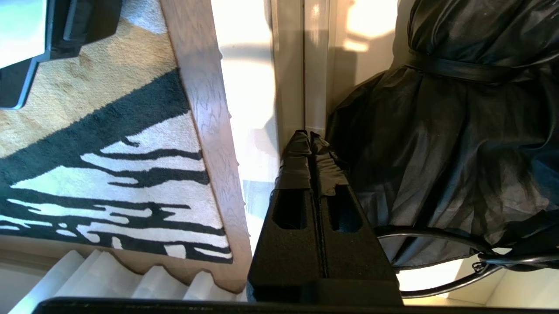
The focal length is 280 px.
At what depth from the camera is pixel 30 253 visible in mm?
1014

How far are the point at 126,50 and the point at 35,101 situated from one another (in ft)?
0.975

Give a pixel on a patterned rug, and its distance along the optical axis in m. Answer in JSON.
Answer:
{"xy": [87, 153], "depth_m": 0.686}

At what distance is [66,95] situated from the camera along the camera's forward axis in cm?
60.2

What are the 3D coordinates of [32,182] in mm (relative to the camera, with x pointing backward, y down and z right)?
(-788, 69, -701)

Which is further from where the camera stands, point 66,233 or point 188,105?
point 66,233

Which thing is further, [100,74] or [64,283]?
[64,283]

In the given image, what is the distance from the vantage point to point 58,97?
609 mm

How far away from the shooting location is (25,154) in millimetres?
732

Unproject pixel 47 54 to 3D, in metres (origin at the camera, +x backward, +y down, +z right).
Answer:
(-0.320, -0.120, -0.267)

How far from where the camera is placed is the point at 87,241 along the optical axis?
35.45 inches

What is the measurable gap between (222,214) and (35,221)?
661 millimetres

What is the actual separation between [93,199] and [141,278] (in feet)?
1.154

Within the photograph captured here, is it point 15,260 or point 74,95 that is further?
point 15,260

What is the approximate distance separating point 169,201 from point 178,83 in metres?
0.330

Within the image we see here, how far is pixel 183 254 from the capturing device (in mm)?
850

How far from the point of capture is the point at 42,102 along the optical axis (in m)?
0.626

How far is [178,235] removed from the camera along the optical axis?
0.799 m
